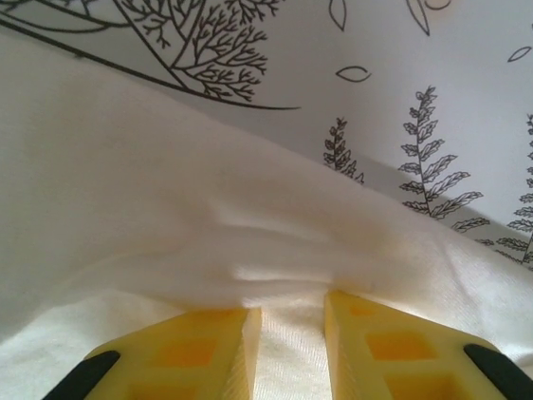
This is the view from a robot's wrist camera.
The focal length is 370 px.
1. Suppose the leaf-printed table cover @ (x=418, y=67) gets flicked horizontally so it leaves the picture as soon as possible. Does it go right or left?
Right.
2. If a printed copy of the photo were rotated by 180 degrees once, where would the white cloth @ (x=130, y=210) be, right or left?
Right.
